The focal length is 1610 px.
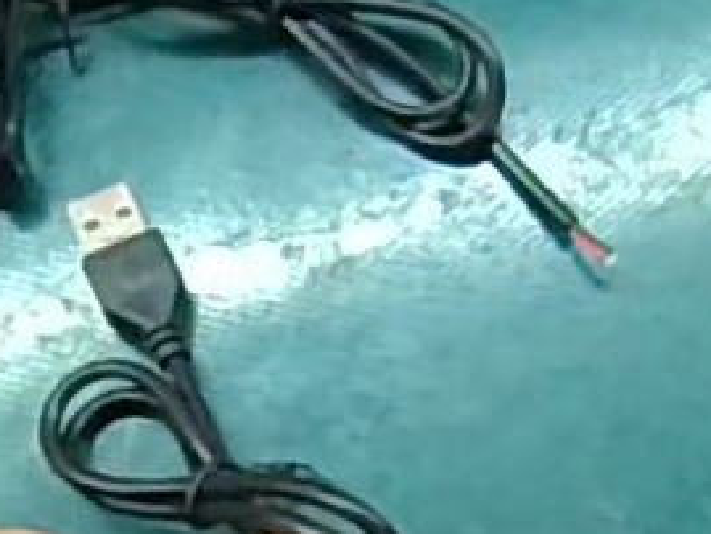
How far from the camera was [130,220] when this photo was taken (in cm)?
28.6

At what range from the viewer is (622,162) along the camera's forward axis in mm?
288

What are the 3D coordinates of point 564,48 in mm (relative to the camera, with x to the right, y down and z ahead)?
(39, -40, 297)

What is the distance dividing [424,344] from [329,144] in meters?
0.042

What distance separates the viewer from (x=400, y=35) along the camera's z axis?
0.293 m

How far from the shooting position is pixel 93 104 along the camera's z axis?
30.1 cm

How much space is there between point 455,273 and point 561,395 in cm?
2.8

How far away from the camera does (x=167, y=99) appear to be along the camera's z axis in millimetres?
299

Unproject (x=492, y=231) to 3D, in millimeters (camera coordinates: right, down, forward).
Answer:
(24, -6, 285)

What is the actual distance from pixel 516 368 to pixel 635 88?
5.7cm

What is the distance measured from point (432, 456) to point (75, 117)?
0.093 metres

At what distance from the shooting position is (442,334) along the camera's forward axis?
0.916 feet

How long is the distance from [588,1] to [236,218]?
7.8 cm

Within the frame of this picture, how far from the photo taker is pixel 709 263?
11.12 inches

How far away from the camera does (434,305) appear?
281 mm

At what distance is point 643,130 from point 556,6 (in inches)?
1.16

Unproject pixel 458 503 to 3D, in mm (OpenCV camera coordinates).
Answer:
(17, 39, 269)

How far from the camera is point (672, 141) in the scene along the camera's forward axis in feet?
0.948
